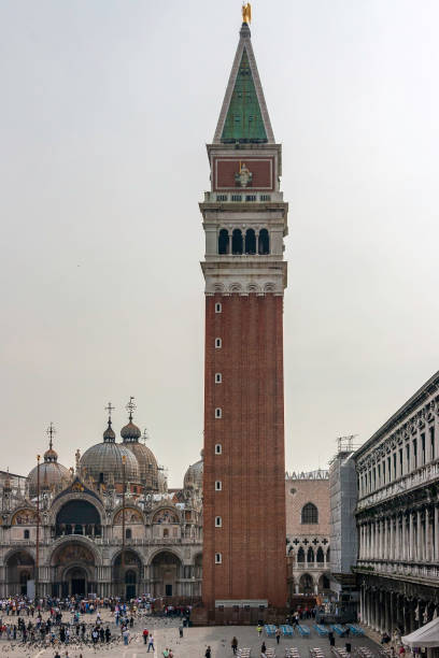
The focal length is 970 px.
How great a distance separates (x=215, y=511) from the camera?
250 ft

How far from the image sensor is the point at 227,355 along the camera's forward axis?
258ft

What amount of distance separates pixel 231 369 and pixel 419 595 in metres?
38.4

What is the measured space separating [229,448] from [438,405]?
3946cm

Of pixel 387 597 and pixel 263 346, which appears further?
pixel 263 346

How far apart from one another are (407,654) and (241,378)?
1380 inches

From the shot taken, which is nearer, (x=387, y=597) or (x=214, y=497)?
(x=387, y=597)

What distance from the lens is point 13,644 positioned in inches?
2527

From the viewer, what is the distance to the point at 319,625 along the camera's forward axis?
67.3 m

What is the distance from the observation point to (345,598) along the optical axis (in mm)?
68062

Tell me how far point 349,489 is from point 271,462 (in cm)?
1009

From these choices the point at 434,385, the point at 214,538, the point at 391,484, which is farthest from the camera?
the point at 214,538

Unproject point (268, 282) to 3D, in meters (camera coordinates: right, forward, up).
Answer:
(4.01, 79.19, 3.84)

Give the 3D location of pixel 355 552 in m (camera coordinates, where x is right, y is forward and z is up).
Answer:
(9.34, 66.31, -15.32)

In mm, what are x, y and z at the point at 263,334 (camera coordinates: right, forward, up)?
(3557, 78875, -483)

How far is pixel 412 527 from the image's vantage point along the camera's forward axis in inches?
1697

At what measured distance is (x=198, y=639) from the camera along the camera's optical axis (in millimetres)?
63094

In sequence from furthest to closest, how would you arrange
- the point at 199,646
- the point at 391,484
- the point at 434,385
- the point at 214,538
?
the point at 214,538 → the point at 199,646 → the point at 391,484 → the point at 434,385

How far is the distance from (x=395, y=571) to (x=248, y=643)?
635 inches

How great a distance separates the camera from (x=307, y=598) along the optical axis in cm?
7975

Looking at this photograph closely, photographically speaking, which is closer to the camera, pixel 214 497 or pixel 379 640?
pixel 379 640

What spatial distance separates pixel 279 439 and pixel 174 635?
18.3 metres

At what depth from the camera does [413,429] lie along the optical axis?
44.5 m
